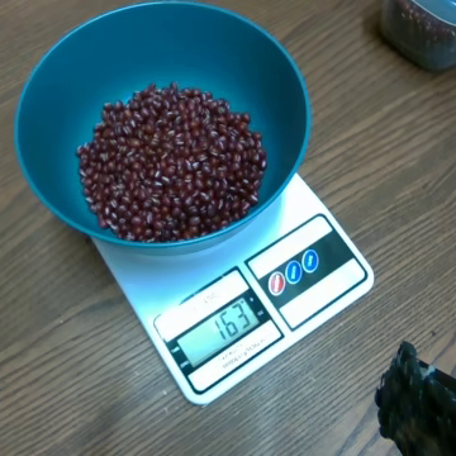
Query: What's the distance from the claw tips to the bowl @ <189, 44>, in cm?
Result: Around 24.8 centimetres, I'd say.
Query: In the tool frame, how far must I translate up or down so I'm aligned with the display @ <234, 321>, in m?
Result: The gripper should go 0.101 metres down.
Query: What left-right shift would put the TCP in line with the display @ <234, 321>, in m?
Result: Best guess: 0.026 metres to the right.
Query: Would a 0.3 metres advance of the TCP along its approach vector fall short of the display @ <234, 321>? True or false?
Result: False
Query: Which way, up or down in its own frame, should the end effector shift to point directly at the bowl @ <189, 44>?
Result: It's up.
